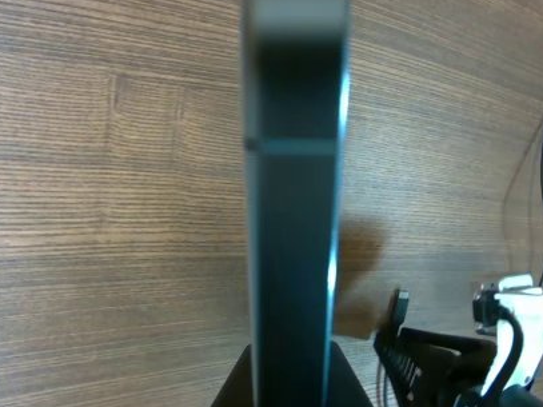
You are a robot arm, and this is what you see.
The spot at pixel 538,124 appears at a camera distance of 40.5 cm.
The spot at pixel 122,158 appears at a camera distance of 24.6 cm.
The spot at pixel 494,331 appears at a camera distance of 27.4 cm.
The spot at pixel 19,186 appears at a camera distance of 22.7 cm.
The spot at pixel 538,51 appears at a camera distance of 38.1 cm.
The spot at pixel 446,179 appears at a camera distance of 36.5 cm.
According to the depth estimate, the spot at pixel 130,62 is 23.7 cm from the camera.
